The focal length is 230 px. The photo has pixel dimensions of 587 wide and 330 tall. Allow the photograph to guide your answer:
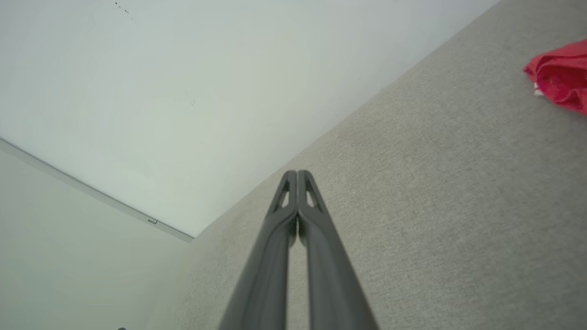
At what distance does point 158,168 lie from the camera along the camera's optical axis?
2.801 ft

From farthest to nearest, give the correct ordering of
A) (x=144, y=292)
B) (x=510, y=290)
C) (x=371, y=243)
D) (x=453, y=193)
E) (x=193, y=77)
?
(x=144, y=292) > (x=193, y=77) > (x=371, y=243) > (x=453, y=193) > (x=510, y=290)

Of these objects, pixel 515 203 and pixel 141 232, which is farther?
pixel 141 232

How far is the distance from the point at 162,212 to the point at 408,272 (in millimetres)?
1084

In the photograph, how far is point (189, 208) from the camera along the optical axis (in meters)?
0.99

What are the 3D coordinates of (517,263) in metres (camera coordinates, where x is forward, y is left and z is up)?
(0.144, -0.146, -0.065)

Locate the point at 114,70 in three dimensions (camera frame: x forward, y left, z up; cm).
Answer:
(63.3, 50.1, 26.6)

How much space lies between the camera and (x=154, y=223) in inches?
41.76

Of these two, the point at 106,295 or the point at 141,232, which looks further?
the point at 141,232

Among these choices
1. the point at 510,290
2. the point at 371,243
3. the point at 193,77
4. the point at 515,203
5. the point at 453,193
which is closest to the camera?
the point at 510,290

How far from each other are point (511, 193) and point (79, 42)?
36.21 inches

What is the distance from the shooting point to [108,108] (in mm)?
710

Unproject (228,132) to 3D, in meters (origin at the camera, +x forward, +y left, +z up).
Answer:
(0.728, 0.203, 0.103)

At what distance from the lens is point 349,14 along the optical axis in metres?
0.51

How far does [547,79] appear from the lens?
17.1 cm

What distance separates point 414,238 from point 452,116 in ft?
0.47

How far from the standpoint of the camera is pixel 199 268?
1.699 ft

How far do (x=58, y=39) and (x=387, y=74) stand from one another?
2.822 ft

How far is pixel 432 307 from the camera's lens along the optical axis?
0.16 metres

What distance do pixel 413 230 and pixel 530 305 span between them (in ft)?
0.29

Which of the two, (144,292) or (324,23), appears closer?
(324,23)

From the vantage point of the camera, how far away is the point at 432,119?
268mm

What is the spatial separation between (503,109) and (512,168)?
0.07 metres
